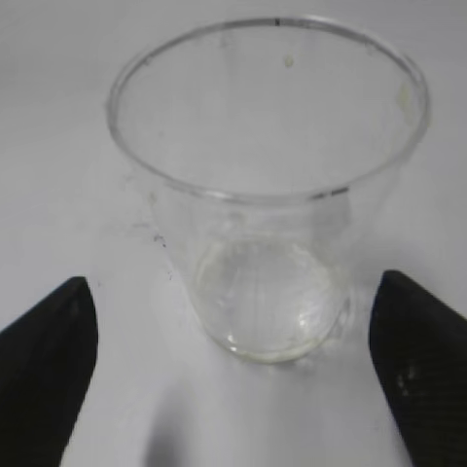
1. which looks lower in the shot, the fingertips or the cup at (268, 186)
In the shot, the fingertips appear lower than the cup at (268, 186).
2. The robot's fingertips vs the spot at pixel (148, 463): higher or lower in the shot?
The robot's fingertips are higher in the shot.
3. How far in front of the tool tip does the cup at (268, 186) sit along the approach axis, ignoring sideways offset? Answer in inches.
About 3.8 inches along the axis.
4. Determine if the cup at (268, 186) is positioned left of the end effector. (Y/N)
N
